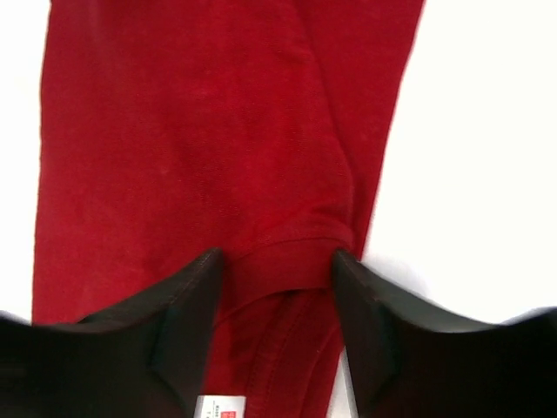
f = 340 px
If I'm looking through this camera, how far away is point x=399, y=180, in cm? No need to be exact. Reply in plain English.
The depth is 16 cm.
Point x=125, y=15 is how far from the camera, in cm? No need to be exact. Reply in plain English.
Looks like 16 cm.
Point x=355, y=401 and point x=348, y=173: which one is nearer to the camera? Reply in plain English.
point x=355, y=401
